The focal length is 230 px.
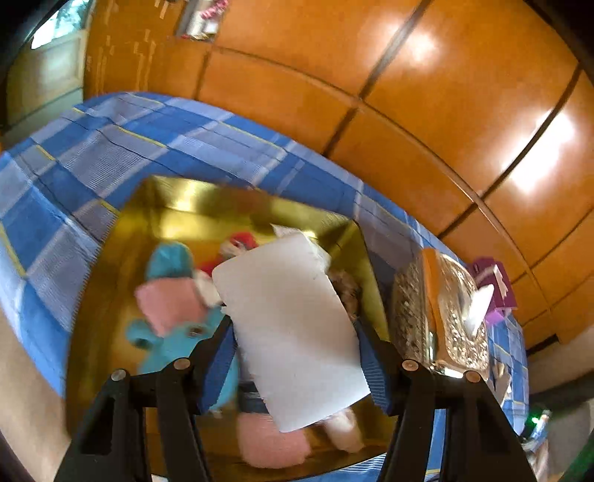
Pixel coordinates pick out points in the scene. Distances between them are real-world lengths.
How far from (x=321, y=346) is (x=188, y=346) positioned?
8.0 centimetres

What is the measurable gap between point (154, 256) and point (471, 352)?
33.2 cm

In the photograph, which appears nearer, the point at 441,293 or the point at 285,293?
the point at 285,293

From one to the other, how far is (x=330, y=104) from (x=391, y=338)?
46.2 cm

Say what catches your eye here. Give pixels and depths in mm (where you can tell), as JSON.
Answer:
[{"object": "blue plaid cloth", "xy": [92, 148]}, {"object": "open gold box", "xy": [111, 267], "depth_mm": 167}, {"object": "orange-brown wooden wall", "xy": [408, 111], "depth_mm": 360}, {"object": "silver embossed tin", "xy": [441, 318], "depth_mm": 191}, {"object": "purple carton", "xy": [489, 281]}, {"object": "white foam block", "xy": [293, 329], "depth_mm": 108}]

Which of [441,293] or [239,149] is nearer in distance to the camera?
[441,293]

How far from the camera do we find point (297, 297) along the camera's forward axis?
0.115 meters

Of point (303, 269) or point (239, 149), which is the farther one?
point (239, 149)

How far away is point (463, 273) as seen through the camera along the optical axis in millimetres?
248

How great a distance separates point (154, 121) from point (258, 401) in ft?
1.715

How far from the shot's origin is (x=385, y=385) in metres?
0.068

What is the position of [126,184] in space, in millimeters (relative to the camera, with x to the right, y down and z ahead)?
(-240, -107, 246)

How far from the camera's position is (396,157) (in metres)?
0.445

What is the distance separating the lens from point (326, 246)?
32.2 cm

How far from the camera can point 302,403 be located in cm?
9.5

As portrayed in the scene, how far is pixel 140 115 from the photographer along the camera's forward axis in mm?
344

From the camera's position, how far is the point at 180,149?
0.324 m

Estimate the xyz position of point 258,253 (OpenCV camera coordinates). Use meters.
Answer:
(-0.020, -0.003, 0.124)
